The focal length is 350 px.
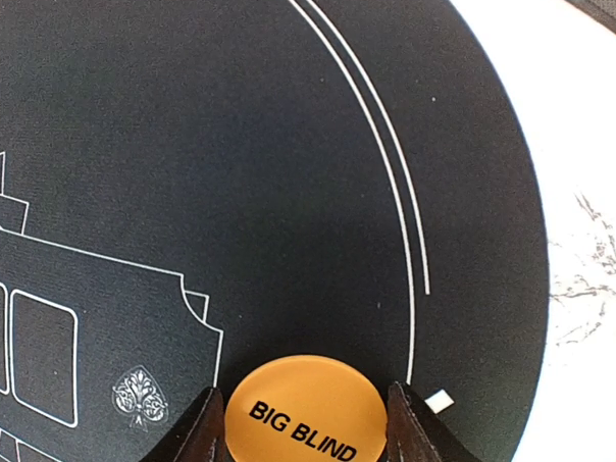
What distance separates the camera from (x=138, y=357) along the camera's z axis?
95 mm

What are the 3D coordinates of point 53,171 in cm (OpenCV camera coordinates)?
(-8.6, -2.0, 9.6)

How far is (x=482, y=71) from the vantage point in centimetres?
10.0

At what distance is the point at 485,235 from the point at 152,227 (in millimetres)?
100

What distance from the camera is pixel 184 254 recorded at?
0.316 ft

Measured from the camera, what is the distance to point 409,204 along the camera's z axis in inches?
3.85

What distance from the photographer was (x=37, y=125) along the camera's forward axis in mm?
97

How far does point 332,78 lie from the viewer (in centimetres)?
9.9

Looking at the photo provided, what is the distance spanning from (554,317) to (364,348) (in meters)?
0.07

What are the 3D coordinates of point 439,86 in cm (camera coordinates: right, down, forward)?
(4.1, -4.5, 9.9)

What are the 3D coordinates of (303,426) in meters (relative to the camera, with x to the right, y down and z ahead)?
(-0.001, 0.057, 0.092)

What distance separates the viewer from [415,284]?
97 millimetres

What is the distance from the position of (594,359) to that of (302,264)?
122mm

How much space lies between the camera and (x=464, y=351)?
0.316 feet

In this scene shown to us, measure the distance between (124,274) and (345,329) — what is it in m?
0.07

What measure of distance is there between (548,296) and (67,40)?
0.20 metres

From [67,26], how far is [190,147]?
8.1 cm

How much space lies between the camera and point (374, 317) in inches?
3.80
